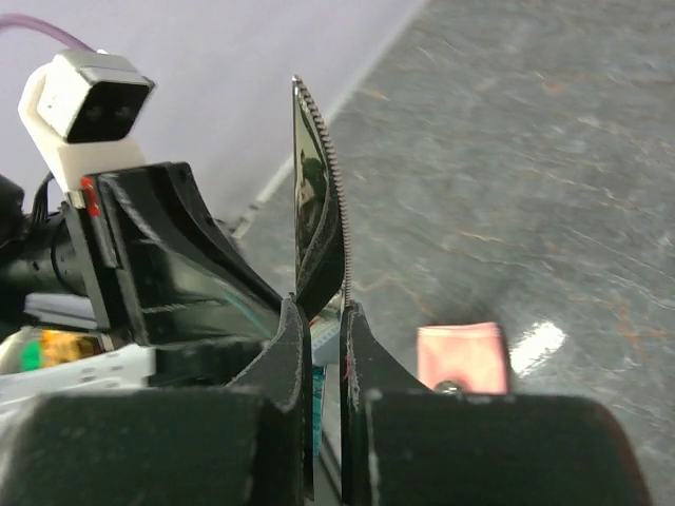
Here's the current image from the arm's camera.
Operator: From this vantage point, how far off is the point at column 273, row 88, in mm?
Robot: ~650 millimetres
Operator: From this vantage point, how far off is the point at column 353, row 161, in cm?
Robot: ~58.0 centimetres
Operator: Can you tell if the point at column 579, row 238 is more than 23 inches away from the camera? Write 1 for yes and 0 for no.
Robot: 0
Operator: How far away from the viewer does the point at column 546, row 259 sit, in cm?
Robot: ~38.0 centimetres
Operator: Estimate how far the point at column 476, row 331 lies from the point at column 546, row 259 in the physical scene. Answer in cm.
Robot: ~9.4 centimetres
